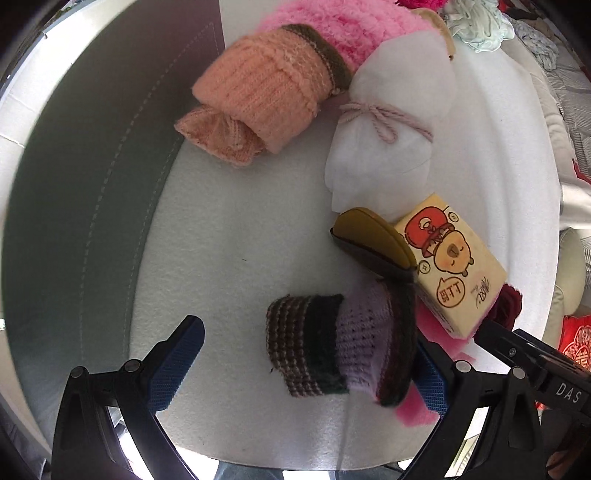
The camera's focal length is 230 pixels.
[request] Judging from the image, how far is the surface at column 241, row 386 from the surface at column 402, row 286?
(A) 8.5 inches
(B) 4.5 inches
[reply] B
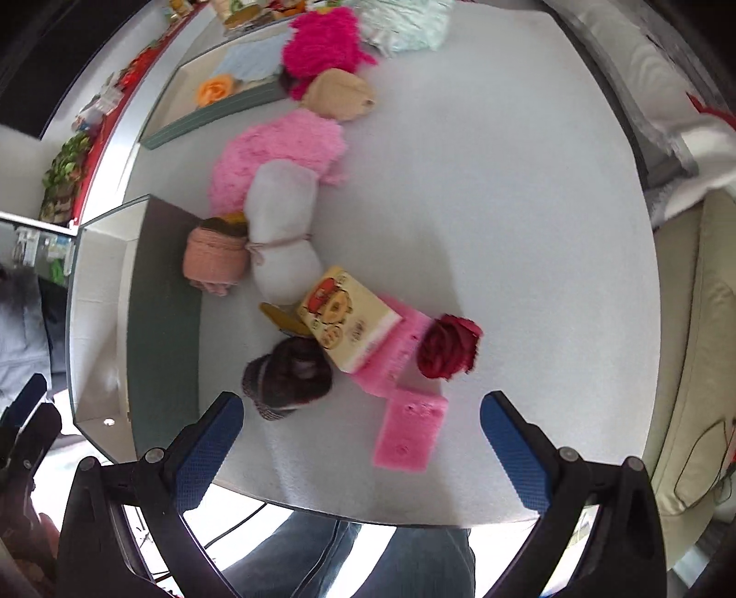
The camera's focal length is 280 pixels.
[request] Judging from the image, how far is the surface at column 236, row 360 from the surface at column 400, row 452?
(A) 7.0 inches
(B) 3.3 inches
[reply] A
